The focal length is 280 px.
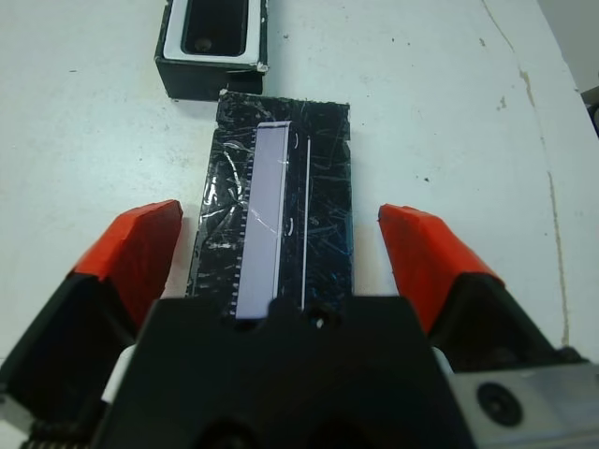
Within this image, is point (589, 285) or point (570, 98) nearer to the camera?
point (589, 285)

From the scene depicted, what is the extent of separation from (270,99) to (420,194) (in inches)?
3.31

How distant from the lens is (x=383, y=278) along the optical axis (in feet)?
0.405

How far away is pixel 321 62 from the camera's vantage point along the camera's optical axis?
6.25 inches

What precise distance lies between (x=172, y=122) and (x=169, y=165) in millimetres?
24

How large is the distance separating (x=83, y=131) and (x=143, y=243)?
8.2 cm

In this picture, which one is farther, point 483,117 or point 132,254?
point 483,117

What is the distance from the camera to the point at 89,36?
15.0 cm

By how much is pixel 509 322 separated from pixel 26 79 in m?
0.221

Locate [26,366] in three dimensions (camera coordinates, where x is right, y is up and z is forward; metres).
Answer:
(-0.051, -0.026, 0.054)

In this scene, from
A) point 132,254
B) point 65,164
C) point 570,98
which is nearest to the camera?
point 132,254

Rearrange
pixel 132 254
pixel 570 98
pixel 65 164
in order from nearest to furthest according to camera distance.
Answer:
pixel 132 254
pixel 65 164
pixel 570 98

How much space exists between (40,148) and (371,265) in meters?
0.160

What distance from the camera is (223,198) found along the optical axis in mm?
106

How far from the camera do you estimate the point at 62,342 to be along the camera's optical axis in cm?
6.4

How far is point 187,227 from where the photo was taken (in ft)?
0.404

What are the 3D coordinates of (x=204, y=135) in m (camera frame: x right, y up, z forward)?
(-0.038, 0.050, 0.138)

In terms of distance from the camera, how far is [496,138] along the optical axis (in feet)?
0.500

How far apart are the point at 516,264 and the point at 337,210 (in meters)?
0.094

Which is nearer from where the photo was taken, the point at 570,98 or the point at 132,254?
the point at 132,254

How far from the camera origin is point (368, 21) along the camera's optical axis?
0.567ft

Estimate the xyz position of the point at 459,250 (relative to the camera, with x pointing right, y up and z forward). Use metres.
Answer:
(0.051, -0.004, 0.081)

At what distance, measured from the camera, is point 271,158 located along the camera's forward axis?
0.369 feet
